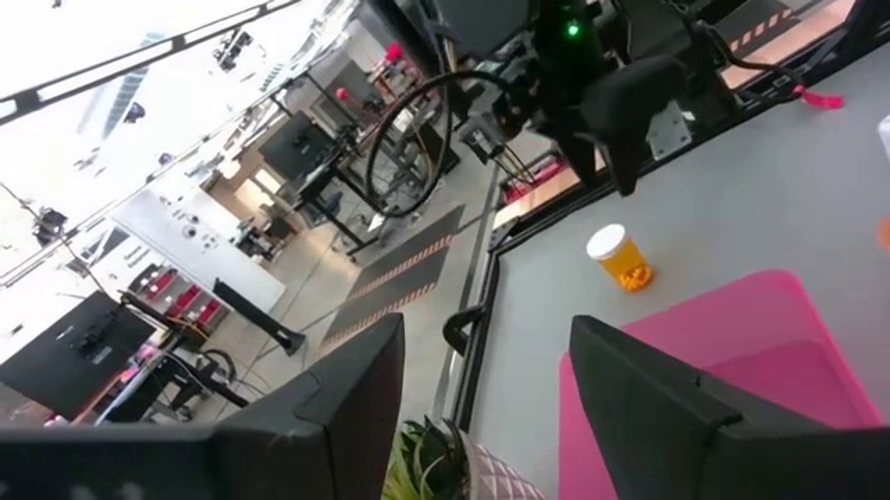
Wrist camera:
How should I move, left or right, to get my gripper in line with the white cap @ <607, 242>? Right.
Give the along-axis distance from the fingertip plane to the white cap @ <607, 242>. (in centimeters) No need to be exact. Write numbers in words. Thirty-five centimetres.
